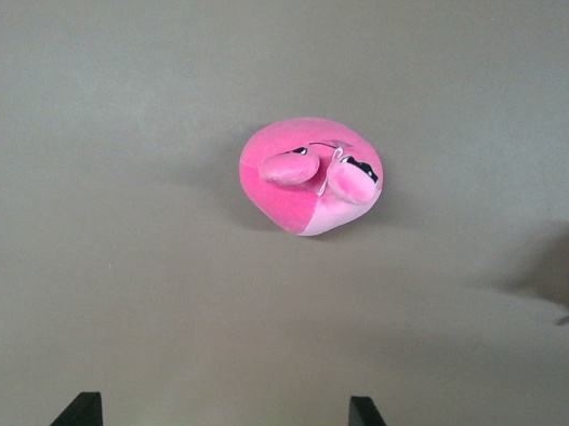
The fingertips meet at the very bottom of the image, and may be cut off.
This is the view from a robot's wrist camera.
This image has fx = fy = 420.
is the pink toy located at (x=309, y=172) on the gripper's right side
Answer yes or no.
Yes.
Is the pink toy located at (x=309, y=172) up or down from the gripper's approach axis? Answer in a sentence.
Shift up.
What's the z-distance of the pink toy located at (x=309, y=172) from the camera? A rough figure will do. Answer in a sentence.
It's 16 inches away.
